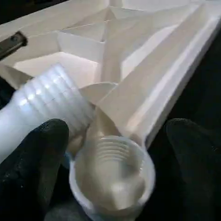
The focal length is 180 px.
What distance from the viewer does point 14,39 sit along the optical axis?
15.1cm

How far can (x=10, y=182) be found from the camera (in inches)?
2.21

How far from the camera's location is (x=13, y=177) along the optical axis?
5.8cm

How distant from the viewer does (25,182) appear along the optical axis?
2.32 inches

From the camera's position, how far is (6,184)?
0.055m

